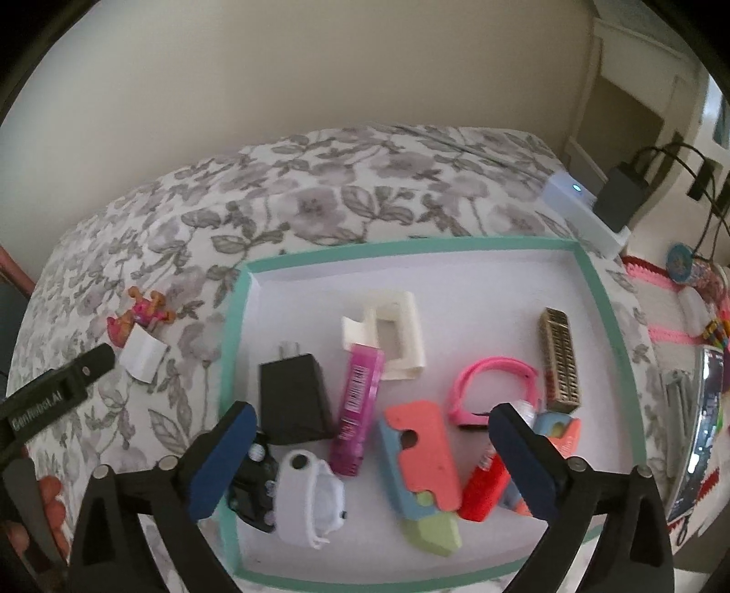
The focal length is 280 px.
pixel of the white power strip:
(588, 205)
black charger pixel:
(294, 402)
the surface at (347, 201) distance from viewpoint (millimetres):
255
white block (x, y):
(143, 356)
